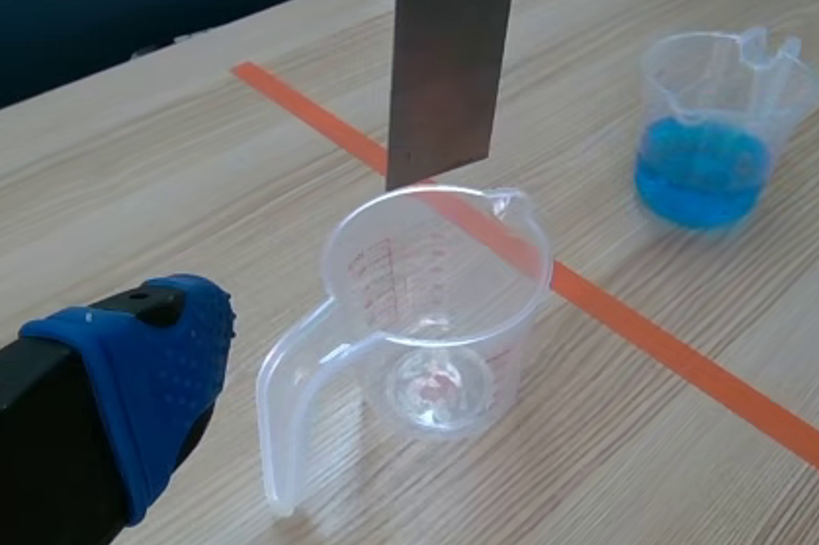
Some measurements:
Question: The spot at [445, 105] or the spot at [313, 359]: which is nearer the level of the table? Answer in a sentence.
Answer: It's the spot at [313, 359].

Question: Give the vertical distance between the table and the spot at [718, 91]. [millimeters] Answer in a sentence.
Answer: It's 54 mm up.

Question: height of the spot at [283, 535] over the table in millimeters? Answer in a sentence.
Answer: Its height is 0 mm.

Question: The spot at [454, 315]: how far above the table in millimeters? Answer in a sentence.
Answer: Its height is 16 mm.

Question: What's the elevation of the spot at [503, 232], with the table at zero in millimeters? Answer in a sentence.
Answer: It's 79 mm up.

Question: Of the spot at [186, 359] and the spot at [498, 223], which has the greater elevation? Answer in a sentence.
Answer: The spot at [186, 359] is higher.

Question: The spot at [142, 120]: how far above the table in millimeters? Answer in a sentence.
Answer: Its height is 0 mm.

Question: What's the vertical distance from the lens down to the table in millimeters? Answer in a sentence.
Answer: The camera is at 300 mm.

